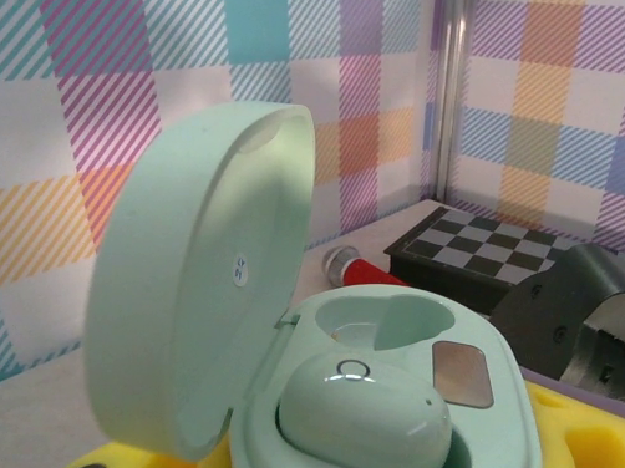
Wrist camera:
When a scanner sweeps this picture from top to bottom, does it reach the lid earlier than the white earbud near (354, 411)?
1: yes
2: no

1

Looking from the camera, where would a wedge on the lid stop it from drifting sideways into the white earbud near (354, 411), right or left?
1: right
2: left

1

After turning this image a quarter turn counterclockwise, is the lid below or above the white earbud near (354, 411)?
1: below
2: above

1

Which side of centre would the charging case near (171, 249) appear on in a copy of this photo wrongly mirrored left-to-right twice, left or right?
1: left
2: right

1

